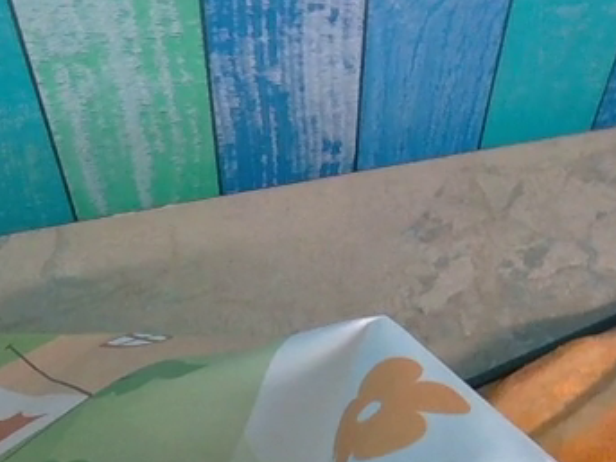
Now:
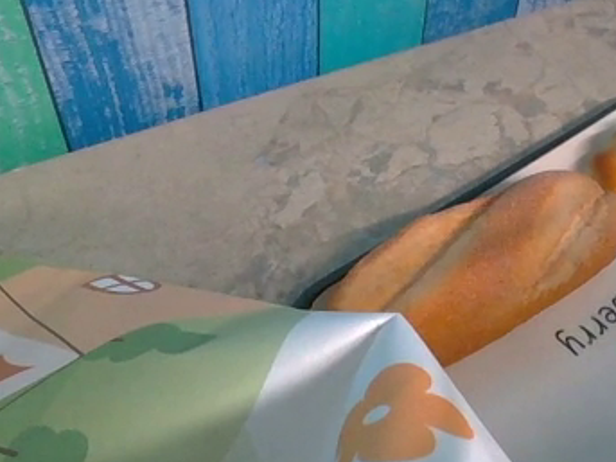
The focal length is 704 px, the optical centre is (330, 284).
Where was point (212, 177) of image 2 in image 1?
[359, 244]
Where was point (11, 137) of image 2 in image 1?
[168, 173]
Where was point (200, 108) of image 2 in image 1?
[354, 167]
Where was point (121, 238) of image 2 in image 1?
[260, 296]
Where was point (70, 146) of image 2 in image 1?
[222, 189]
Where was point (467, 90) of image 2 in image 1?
out of view
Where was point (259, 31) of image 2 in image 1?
[428, 98]
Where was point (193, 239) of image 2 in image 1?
[332, 310]
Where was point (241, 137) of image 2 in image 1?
[393, 205]
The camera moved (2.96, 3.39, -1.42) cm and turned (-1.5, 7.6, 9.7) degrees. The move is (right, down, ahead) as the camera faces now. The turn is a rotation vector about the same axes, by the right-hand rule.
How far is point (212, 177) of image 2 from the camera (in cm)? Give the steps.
In image 1: (359, 244)
Lens distortion: small
Without the rotation = (359, 244) rotated by (1.5, -7.6, -9.7) degrees = (257, 229)
Disparity in y = 229 − 177 = 52 px
Pixels from centre = 229 − 284 = -55 px
Depth = (focal length × move down − pixels from centre × move ahead) ÷ disparity = (704 × 3.39 − (-55) × (-1.42)) ÷ 52 = (2386.56 − 78.1) ÷ 52 = 2308.46 ÷ 52 = 44.4 cm
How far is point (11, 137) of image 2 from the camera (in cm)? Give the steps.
In image 1: (168, 173)
Lens distortion: small
Without the rotation = (168, 173) rotated by (1.5, -7.6, -9.7) degrees = (46, 187)
Disparity in y = 187 − 137 = 50 px
Pixels from centre = 187 − 284 = -97 px
Depth = (focal length × move down − pixels from centre × move ahead) ÷ disparity = (704 × 3.39 − (-97) × (-1.42)) ÷ 50 = (2386.56 − 137.74) ÷ 50 = 2248.82 ÷ 50 = 45.0 cm
